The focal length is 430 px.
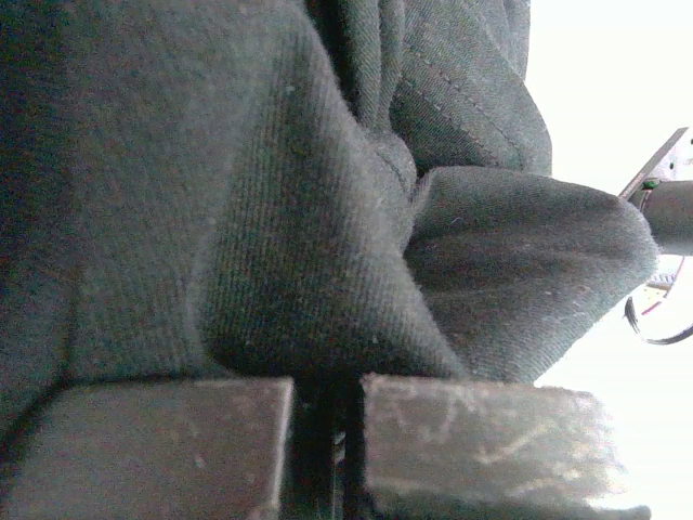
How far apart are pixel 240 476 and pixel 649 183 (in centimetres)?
42.9

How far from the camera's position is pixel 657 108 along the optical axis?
0.376 meters

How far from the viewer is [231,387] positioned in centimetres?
3.4

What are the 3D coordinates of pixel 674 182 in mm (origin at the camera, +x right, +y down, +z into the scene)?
(270, -66, 346)

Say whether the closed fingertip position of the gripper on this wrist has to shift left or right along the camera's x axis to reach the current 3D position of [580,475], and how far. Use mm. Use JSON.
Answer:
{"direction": "right", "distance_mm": 19}

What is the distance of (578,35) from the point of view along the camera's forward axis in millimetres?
314

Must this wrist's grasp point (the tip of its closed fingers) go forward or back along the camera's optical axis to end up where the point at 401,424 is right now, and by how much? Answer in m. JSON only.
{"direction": "back", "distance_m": 0.117}

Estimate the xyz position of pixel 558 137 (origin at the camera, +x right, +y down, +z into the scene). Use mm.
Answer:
(159, -94, 315)

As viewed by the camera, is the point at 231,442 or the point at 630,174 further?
the point at 630,174

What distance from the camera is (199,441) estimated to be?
3.1 cm

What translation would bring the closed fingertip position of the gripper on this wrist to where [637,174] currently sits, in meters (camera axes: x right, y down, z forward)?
(0.257, -0.093, 0.219)

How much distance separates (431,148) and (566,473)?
10.6 cm

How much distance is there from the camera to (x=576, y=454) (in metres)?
0.031

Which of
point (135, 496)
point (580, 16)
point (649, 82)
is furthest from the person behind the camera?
point (649, 82)

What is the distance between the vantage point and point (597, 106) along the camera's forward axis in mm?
334

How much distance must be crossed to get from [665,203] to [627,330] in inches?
4.91

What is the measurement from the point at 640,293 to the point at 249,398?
1.476ft

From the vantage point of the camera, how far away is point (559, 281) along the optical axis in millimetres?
95

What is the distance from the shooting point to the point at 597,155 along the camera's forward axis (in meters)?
0.341

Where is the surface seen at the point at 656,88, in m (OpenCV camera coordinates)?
(0.275, -0.154, 0.372)

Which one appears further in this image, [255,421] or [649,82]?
[649,82]

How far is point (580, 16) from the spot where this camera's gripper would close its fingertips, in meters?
0.314

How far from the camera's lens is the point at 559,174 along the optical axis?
12.62 inches

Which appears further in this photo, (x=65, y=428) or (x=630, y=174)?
(x=630, y=174)

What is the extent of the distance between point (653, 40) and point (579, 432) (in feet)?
1.506

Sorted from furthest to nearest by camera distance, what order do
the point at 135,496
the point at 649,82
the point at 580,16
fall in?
the point at 649,82
the point at 580,16
the point at 135,496

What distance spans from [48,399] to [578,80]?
380 millimetres
